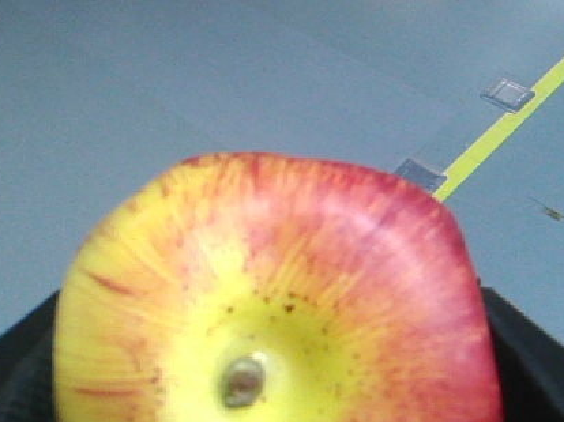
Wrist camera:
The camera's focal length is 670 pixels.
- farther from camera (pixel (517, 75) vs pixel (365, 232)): Pixel (517, 75).
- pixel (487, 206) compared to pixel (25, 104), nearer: Pixel (487, 206).
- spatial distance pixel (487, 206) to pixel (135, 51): 3.8 ft.
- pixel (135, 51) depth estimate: 6.8 ft.
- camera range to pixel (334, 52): 6.7 ft.
